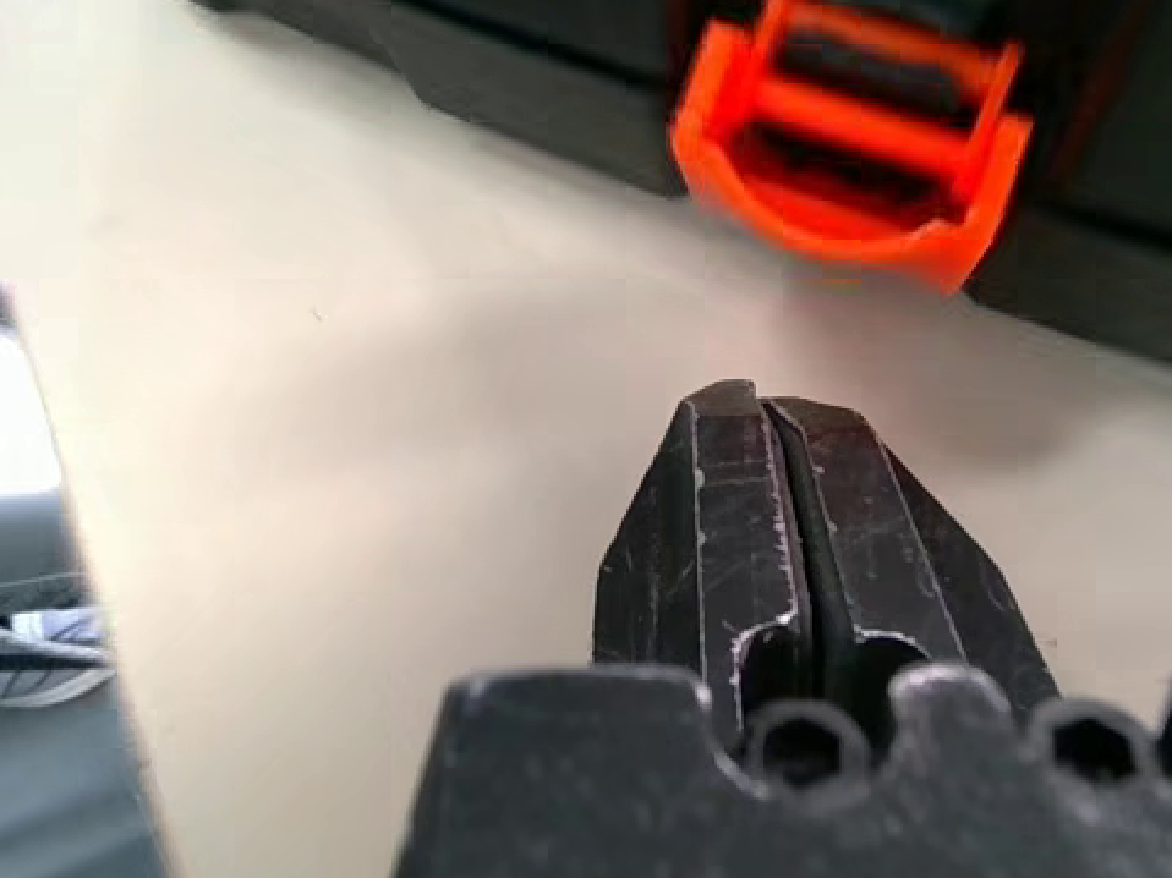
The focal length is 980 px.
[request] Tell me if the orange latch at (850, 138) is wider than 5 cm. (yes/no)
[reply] no
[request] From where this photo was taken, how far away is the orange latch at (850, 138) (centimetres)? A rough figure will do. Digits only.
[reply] 9
